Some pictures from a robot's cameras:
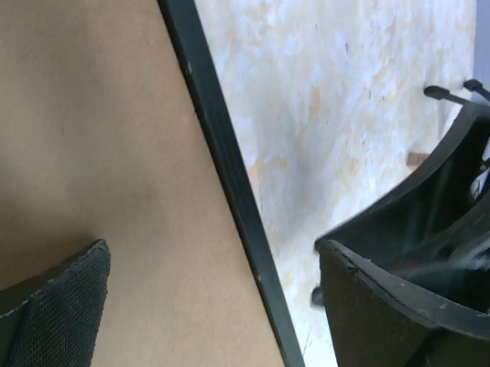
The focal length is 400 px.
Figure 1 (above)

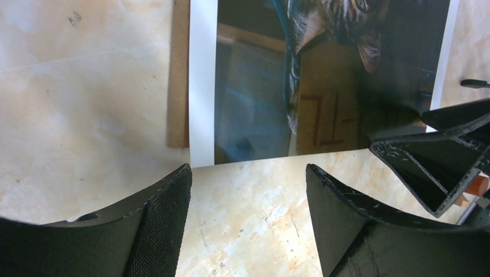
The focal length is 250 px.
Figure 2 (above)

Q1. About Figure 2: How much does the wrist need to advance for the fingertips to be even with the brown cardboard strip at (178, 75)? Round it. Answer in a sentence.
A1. The along-axis distance from the fingertips to the brown cardboard strip at (178, 75) works out to 0.04 meters.

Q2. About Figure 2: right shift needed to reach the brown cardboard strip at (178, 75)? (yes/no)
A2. No

